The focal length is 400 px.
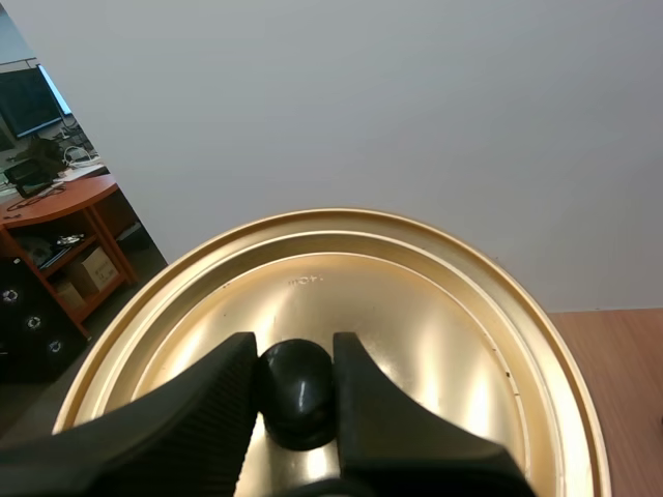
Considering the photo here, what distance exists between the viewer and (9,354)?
75.17 inches

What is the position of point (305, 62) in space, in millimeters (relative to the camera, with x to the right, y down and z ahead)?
(-35, -189, 410)

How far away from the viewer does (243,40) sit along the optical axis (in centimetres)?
40.9

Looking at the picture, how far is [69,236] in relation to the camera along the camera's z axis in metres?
2.292

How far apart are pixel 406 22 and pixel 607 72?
0.622 ft

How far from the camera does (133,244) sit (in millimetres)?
2826

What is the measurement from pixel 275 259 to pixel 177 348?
5.4 cm

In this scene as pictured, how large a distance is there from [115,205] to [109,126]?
2459 mm

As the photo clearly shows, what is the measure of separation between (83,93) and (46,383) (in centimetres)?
202.6

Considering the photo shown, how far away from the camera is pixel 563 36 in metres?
0.355

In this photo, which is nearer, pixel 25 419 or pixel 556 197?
pixel 556 197

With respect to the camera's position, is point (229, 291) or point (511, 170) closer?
point (229, 291)

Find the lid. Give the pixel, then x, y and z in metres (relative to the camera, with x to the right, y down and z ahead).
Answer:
[357, 300], at (0.008, 0.022, 0.165)

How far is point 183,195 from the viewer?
0.535 metres

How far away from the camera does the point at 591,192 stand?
1.407 ft

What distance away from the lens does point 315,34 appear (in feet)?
1.290

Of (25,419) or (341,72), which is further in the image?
(25,419)

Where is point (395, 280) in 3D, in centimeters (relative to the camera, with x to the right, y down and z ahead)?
(2.3, 1.3, 16.5)
